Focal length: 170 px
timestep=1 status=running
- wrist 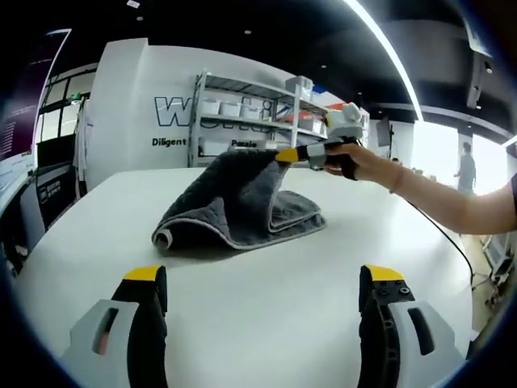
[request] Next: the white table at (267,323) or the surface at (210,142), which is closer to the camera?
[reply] The white table at (267,323)
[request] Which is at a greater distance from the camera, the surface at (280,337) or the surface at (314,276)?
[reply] The surface at (314,276)
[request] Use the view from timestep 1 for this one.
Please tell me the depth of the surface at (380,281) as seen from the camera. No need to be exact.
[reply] 7 centimetres
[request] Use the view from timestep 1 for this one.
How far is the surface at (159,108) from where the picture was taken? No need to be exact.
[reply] 193 centimetres
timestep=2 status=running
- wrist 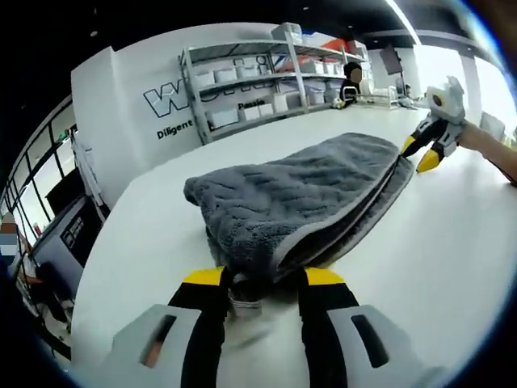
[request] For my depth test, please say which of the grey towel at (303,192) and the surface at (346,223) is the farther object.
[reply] The grey towel at (303,192)
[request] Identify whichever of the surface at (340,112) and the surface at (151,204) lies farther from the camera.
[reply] The surface at (340,112)
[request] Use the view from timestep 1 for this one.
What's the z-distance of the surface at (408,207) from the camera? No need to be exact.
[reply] 52 centimetres
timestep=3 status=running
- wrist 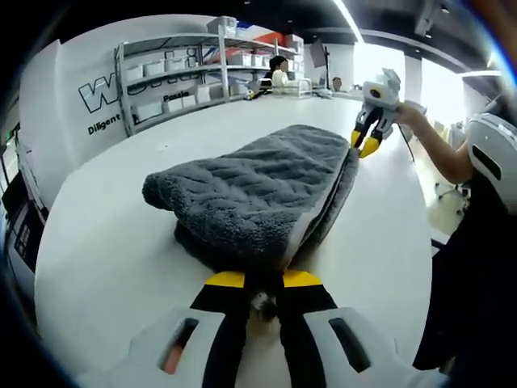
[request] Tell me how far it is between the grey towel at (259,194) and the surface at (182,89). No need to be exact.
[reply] 303 centimetres
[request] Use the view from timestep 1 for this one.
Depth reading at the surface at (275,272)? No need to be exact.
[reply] 20 centimetres
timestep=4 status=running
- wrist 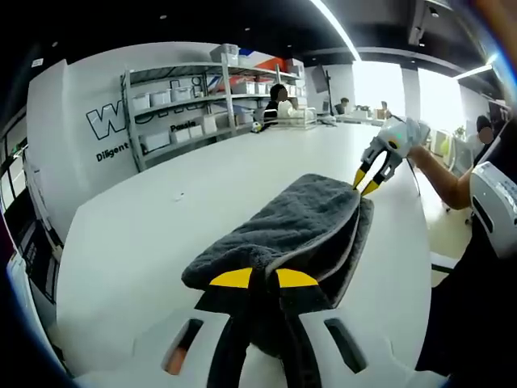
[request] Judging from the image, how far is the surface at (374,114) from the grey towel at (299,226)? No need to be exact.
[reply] 404 centimetres
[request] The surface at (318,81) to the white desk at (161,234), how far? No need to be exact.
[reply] 251 centimetres
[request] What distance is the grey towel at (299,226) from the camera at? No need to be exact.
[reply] 25 centimetres
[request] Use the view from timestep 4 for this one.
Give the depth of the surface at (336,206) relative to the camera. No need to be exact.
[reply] 28 centimetres
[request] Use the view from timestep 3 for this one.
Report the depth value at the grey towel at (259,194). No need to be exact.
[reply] 15 centimetres
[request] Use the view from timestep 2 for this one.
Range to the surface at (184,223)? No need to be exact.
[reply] 23 centimetres
